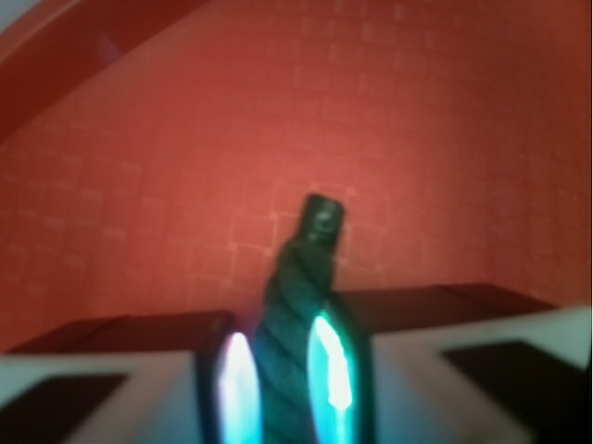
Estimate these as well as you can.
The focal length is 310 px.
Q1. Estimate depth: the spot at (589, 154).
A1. 0.076 m

